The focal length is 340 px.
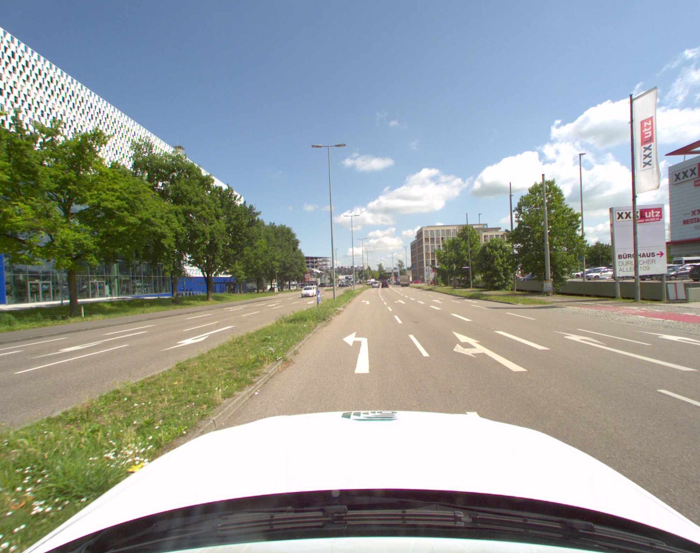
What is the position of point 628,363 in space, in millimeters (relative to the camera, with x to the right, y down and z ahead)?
(5246, 1606, 6122)

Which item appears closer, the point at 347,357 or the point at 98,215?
the point at 347,357

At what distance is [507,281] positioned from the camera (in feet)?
138

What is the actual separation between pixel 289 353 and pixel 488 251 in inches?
1552

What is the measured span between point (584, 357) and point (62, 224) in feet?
79.9

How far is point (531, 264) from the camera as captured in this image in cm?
2896

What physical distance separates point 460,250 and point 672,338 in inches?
1821

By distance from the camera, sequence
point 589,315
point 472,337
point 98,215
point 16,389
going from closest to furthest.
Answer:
point 16,389 → point 472,337 → point 589,315 → point 98,215

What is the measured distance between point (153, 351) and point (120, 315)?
1962cm

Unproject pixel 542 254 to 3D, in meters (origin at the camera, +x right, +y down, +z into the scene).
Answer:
(16.83, -1.92, 28.98)

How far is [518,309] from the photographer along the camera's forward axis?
737 inches

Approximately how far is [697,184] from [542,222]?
7332 centimetres

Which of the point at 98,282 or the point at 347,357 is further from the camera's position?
the point at 98,282

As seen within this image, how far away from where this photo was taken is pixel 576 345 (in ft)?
26.3

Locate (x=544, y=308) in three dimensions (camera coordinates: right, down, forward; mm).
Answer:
(11102, 1790, 18839)

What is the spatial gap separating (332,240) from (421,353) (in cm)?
1975

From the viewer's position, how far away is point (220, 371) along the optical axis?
5817 mm

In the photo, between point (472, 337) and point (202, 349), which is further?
point (472, 337)

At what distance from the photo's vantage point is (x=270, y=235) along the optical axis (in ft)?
249

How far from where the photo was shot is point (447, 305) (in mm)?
23320

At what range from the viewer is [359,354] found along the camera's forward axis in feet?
24.4

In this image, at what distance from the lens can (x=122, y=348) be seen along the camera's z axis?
383 inches

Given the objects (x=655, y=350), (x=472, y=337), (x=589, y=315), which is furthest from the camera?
(x=589, y=315)
